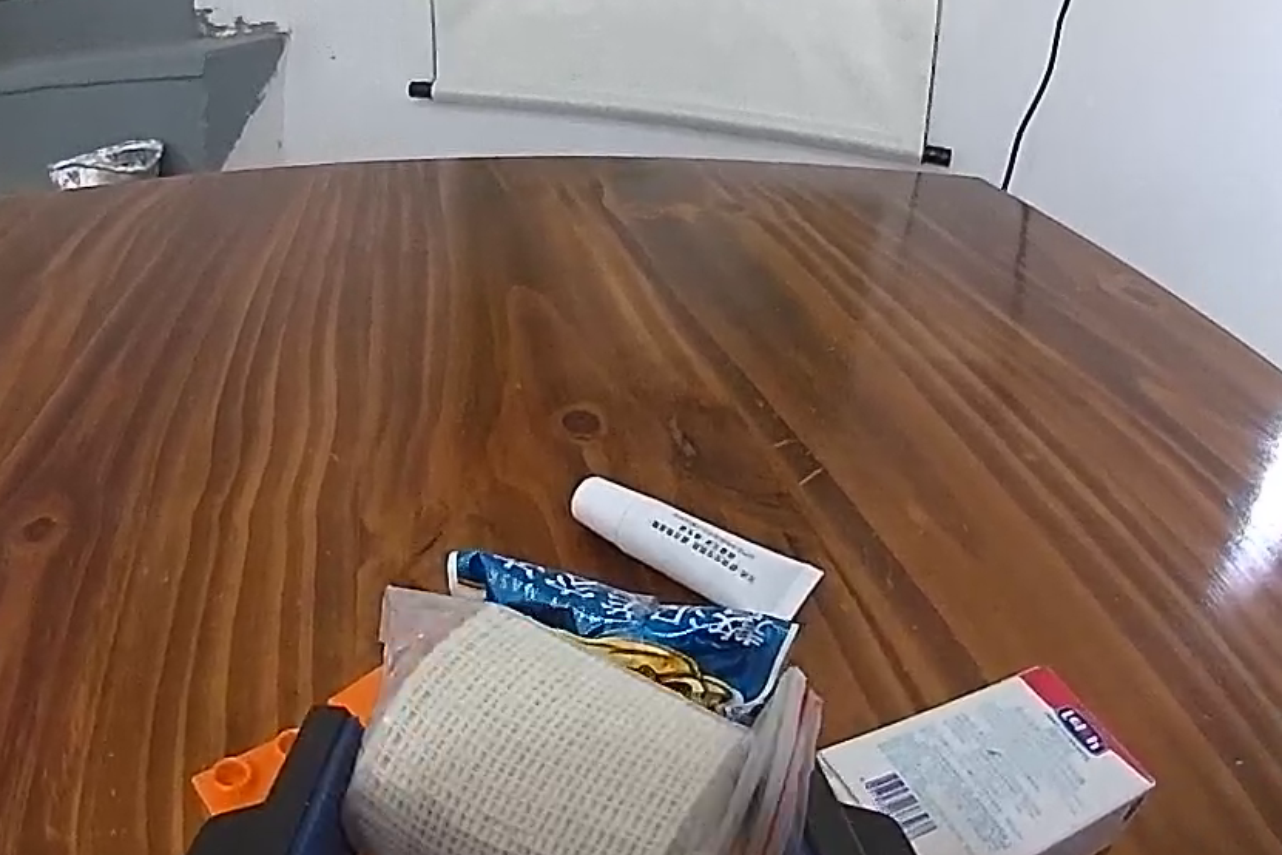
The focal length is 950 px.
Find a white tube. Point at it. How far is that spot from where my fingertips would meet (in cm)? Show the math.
Where the fingertips would meet: at (539, 734), depth ~ 13.1 cm
White tube: at (707, 559), depth ~ 27.2 cm
Ahead = object depth - fingertip depth = 27.2 - 13.1 = 14.1 cm
Right of the fingertips ~ 4.8 cm
Down from the fingertips ~ -1.4 cm
Total distance = sqrt(ahead**2 + right**2 + down**2) = sqrt(14.1**2 + 4.8**2 + (-1.4)**2) = 15.0 cm
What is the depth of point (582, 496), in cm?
29.5
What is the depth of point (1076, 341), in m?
0.461
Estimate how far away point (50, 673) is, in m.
0.240
